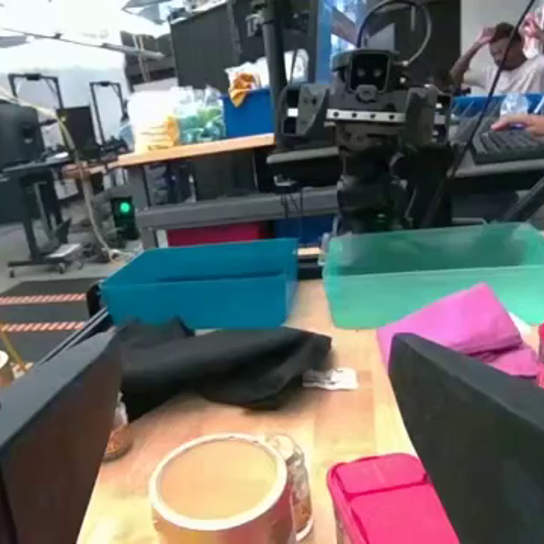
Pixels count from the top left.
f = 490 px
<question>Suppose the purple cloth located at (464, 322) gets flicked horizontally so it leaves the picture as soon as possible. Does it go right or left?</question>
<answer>right</answer>
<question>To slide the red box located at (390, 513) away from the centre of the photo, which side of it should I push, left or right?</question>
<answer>left</answer>
